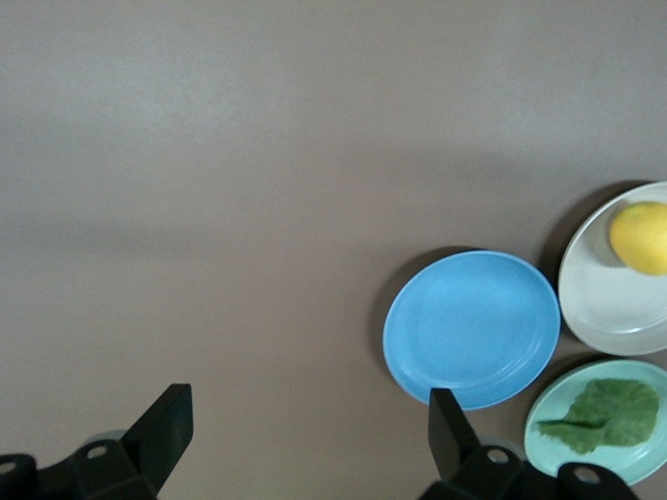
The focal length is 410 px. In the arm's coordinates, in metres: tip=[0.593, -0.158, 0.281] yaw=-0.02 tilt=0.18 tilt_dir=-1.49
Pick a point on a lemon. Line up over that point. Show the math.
Lemon: pixel (639, 236)
Where the gripper would land: (321, 241)
Error right in the image ≈ 0.307 m
Error up in the image ≈ 0.010 m
Image right, in the arm's axes = (cos(yaw), sin(yaw)) = (cos(-0.02), sin(-0.02)) = (1.000, -0.020)
Image up, in the arm's axes = (-sin(yaw), cos(yaw)) = (0.020, 1.000)
Move = error right * image right + error up * image up = 0.307 * (1.000, -0.020) + 0.010 * (0.020, 1.000) = (0.307, 0.004) m
Target = tip + move = (0.593, -0.158) + (0.307, 0.004) = (0.900, -0.154) m
Distance to move = sqrt(0.307^2 + 0.004^2) = 0.307 m
Lined up to begin with (within 0.02 m)? 0.307 >= 0.02, so no
